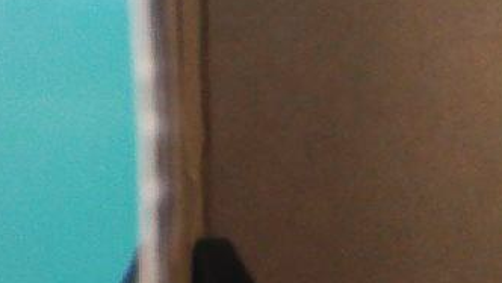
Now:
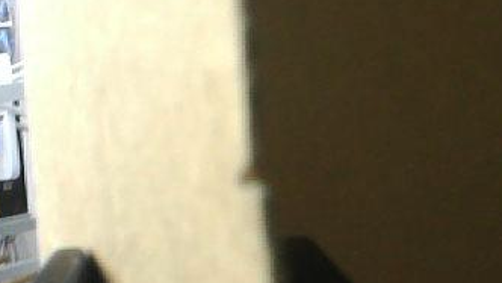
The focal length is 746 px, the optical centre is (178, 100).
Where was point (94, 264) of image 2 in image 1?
on the gripper
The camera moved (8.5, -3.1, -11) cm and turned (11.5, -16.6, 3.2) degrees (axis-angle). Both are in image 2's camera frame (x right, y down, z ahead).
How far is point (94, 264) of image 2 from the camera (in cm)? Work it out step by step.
Same point in image 1: it moves with the camera, so can't triangulate
Depth by eye ~ 11.1 cm
